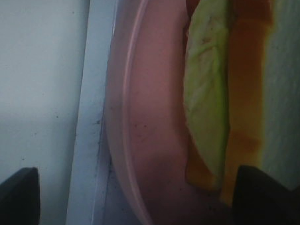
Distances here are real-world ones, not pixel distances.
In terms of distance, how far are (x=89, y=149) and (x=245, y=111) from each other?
8.6 centimetres

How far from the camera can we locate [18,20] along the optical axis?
18.7 centimetres

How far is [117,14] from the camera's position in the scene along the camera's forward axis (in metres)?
0.17

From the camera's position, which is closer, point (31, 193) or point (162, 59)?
point (31, 193)

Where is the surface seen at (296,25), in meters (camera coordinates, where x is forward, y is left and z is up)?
(0.180, -0.077, 0.046)

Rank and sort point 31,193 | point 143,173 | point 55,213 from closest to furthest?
point 31,193, point 143,173, point 55,213

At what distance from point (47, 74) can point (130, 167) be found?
96mm

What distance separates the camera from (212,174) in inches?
7.63

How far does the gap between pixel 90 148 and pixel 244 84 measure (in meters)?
0.09

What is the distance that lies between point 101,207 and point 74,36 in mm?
106

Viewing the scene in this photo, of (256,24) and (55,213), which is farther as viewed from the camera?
(55,213)

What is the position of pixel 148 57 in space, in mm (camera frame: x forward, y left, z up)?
(181, 1, 30)

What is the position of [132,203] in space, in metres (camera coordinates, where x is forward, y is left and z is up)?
(0.147, 0.008, -0.040)

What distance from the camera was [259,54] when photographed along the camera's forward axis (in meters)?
0.17

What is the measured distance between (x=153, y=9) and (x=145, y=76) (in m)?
0.04

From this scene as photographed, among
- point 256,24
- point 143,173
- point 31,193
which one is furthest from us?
point 143,173

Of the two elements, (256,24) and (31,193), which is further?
(256,24)

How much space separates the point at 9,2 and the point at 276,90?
153 millimetres

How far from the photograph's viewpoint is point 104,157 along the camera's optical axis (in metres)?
0.18

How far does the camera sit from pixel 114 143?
14.7 centimetres

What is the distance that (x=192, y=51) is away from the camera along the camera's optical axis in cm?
17.9

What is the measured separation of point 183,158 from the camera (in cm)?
20.6

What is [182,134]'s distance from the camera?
7.96 inches
